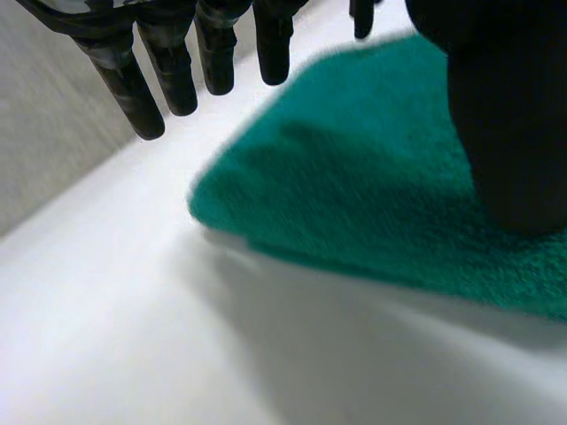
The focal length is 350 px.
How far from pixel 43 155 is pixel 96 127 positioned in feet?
0.295

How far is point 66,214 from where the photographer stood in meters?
0.452

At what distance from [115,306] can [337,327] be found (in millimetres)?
155

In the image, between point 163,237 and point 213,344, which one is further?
point 163,237

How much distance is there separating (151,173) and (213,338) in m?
0.283

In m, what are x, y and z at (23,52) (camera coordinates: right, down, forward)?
(-0.378, -0.236, 0.500)

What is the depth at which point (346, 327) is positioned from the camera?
0.155 meters

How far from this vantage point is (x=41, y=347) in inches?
9.18

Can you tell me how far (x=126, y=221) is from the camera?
32.9cm

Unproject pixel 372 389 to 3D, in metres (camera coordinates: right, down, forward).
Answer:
(0.034, 0.067, 0.133)

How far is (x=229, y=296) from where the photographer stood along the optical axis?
19.2cm

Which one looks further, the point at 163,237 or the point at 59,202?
the point at 59,202

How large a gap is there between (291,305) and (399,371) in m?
0.059

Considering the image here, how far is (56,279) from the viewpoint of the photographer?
1.004 ft

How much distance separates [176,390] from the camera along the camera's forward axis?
0.160 meters

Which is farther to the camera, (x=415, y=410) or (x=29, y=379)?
(x=29, y=379)

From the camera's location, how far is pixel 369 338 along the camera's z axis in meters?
0.148
